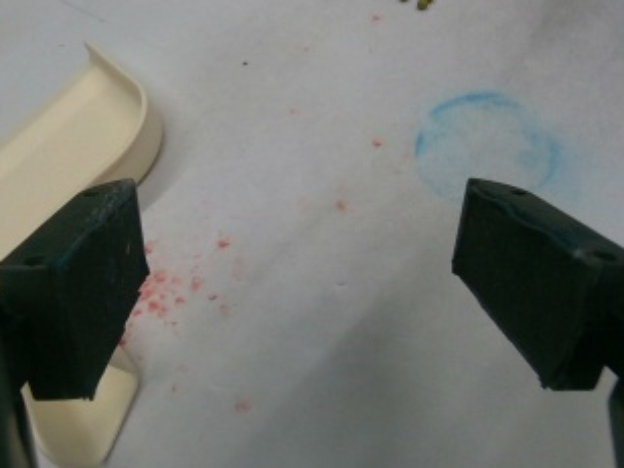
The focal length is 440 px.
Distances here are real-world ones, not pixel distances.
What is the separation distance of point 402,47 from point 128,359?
165 mm

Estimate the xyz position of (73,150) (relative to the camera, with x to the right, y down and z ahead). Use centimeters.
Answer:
(-11.8, -4.1, 20.9)

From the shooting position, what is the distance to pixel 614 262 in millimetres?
73

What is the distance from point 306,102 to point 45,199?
0.427 ft

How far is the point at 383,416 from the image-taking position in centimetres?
12.6

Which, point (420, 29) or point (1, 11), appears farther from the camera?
point (1, 11)

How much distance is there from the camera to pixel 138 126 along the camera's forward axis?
6.94 inches

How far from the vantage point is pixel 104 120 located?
0.212 m

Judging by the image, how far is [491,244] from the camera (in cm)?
9.7

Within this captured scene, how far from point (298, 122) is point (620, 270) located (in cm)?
13.5

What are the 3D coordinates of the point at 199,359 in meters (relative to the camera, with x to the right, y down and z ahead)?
(-0.038, 0.042, 0.145)

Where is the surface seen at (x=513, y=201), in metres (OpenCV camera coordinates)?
(0.041, -0.007, 0.093)

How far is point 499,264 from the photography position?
3.73 inches

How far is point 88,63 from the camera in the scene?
23.1cm

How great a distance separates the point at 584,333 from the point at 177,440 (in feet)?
0.379

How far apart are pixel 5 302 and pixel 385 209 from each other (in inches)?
4.64

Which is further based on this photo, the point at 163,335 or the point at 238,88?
the point at 238,88

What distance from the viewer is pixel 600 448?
112 mm

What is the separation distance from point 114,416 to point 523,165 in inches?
6.24

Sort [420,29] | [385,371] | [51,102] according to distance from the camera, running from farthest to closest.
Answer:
[51,102]
[420,29]
[385,371]

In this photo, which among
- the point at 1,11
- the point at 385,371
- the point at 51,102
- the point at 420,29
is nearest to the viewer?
the point at 385,371

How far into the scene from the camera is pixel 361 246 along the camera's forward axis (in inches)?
5.97

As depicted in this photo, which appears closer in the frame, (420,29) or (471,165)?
(471,165)
